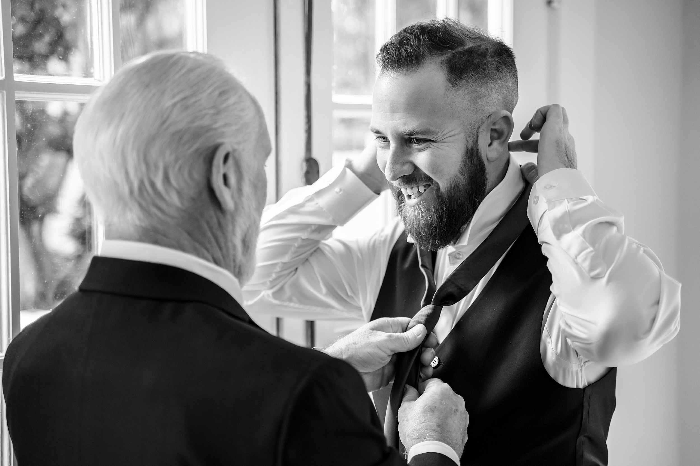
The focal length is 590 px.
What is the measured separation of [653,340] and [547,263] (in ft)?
0.74

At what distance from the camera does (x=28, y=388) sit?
28.7 inches

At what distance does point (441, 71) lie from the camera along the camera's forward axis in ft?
3.98

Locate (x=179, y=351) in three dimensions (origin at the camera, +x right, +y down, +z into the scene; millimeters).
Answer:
(-191, 133, 664)

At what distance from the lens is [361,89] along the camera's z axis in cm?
179

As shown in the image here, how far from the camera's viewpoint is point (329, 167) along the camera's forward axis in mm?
1706

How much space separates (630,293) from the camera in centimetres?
101

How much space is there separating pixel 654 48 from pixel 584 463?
5.22 feet

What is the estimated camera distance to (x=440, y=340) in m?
1.28

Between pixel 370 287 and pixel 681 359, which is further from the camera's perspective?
pixel 681 359

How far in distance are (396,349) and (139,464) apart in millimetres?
561

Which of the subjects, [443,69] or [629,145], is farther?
[629,145]

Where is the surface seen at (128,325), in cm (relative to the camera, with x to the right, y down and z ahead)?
(-26, 11, 69)

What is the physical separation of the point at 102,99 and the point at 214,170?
160 mm

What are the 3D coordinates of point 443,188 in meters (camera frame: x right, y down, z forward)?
(0.20, -0.10, 1.28)

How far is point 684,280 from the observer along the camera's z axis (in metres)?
2.18

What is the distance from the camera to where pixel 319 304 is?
1610 mm

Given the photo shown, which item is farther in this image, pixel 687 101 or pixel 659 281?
pixel 687 101

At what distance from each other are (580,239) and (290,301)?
2.62ft

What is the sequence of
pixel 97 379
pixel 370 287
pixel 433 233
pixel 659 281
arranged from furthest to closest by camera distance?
pixel 370 287
pixel 433 233
pixel 659 281
pixel 97 379

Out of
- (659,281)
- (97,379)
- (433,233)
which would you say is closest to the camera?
(97,379)

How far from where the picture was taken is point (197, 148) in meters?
0.72

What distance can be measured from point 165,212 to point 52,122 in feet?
2.67
